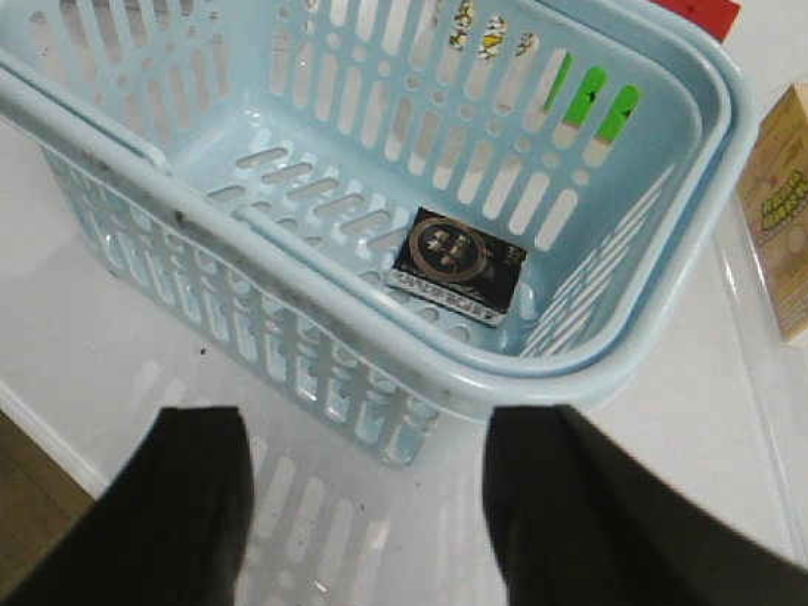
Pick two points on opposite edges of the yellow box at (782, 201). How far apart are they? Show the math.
Real size: about 15.7 cm
Endpoints: (782, 98), (782, 333)
Size in pixels = 333 - 98 = 235 px
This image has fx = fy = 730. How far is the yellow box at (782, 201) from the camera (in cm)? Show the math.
Depth = focal length * real size / size in pixels = 730 * 15.7 / 235 = 48.8 cm
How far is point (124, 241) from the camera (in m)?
0.377
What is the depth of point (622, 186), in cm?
38.2
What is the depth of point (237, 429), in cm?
10.4
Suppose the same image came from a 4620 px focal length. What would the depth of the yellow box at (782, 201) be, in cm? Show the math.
Depth = focal length * real size / size in pixels = 4620 * 15.7 / 235 = 308.7 cm
